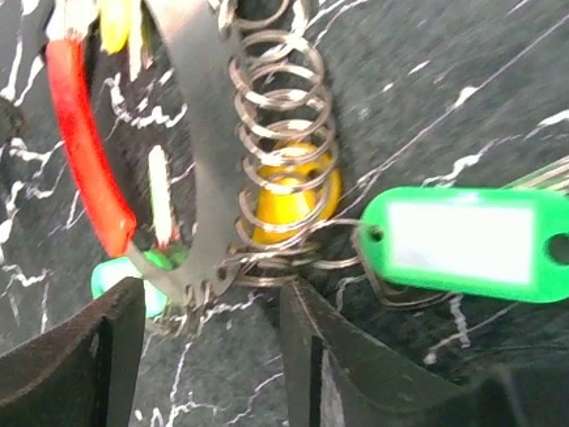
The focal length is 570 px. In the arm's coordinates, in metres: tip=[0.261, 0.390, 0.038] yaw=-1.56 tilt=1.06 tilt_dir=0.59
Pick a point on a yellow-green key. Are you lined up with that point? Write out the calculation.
Yellow-green key: pixel (497, 242)
Going straight down, the gripper lands at: (224, 286)
Offset right in the image ≈ 0.068 m
Offset up in the image ≈ 0.015 m
Image right, in the arm's axes = (cos(yaw), sin(yaw)) = (cos(-1.56), sin(-1.56)) = (0.011, -1.000)
Image up, in the arm's axes = (-sin(yaw), cos(yaw)) = (1.000, 0.011)
Move = offset right × image right + offset up × image up = 0.068 × (0.011, -1.000) + 0.015 × (1.000, 0.011) = (0.016, -0.068) m
Target = tip + move = (0.261, 0.390) + (0.016, -0.068) = (0.277, 0.322) m
Length of the move = √(0.016² + (-0.068)²) = 0.070 m
Lined up (within 0.02 m)? 0.070 ≥ 0.02, so no
